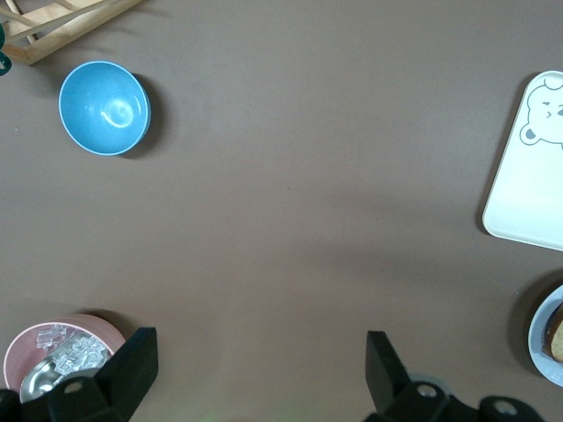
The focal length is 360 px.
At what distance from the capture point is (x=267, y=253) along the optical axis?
61.4cm

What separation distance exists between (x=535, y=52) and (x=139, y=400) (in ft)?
2.228

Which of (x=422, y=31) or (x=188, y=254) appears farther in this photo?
(x=188, y=254)

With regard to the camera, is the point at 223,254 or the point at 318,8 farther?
the point at 223,254

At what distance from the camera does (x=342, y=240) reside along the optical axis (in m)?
0.605

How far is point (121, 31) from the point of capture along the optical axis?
557mm

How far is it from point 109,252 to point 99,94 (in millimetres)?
265

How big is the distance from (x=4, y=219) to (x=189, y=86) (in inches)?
15.85

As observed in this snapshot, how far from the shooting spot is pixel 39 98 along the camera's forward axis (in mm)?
580

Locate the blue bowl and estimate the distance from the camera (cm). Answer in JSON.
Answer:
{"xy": [104, 108], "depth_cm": 56.4}

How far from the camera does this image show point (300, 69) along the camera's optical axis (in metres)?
0.558

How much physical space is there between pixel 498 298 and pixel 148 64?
2.320 ft

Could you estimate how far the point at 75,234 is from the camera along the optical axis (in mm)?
620

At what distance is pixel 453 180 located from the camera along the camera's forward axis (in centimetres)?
58.0

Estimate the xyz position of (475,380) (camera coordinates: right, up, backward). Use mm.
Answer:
(358, -313, -643)

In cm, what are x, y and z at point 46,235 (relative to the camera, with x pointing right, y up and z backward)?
(-41.2, -4.3, -62.2)

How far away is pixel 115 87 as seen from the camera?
0.552m

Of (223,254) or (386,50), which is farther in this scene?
(223,254)
